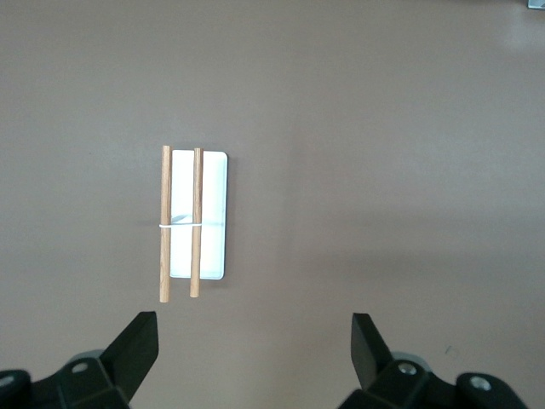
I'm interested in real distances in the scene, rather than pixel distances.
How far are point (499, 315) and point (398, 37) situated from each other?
1.864ft

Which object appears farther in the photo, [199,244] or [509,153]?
[509,153]

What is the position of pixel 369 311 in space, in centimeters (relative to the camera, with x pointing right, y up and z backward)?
(18.4, -20.2, -64.4)

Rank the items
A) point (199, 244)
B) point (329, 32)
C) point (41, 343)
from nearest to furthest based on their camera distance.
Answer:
point (199, 244) < point (329, 32) < point (41, 343)

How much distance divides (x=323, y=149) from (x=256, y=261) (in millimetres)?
247

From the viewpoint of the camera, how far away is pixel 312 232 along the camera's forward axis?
632 mm

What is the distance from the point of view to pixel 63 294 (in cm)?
64.5

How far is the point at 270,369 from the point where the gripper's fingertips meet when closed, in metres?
0.55

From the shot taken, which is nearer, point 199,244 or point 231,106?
point 199,244

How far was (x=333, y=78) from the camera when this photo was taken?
24.02 inches

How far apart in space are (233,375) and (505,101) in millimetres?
741

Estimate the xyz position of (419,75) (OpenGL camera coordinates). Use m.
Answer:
(0.268, 0.247, -0.609)

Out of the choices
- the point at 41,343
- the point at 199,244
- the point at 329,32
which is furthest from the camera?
the point at 41,343

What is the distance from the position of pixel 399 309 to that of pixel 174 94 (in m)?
0.60

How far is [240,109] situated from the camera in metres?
0.61

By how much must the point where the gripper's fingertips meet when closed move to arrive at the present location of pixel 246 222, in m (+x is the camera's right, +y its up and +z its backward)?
(-0.044, 0.034, -0.467)

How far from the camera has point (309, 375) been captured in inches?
25.79

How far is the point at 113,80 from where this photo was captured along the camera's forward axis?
61.3 centimetres

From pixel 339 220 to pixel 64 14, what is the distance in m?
0.64

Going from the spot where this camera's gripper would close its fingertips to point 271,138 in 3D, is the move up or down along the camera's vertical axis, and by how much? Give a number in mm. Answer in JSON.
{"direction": "up", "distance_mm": 193}

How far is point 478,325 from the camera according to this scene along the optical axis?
0.65 m

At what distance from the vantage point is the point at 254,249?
63.6 centimetres

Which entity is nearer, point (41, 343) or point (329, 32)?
point (329, 32)

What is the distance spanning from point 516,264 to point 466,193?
0.17 m

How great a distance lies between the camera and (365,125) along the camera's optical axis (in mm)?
616

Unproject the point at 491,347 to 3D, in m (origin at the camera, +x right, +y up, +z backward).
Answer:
(0.429, -0.276, -0.648)

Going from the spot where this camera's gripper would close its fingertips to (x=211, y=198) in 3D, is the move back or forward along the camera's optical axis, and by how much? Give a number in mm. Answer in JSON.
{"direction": "forward", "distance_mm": 454}
